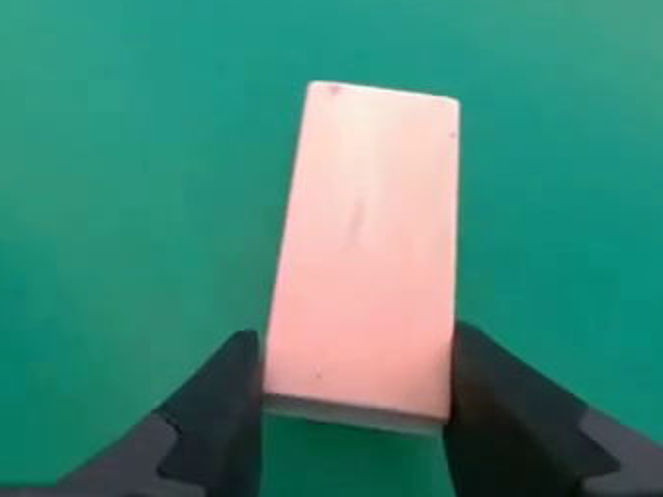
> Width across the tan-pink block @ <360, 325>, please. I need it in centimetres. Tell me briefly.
About 2.9 cm.
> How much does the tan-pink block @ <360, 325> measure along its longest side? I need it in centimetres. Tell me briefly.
It's about 6.0 cm long.
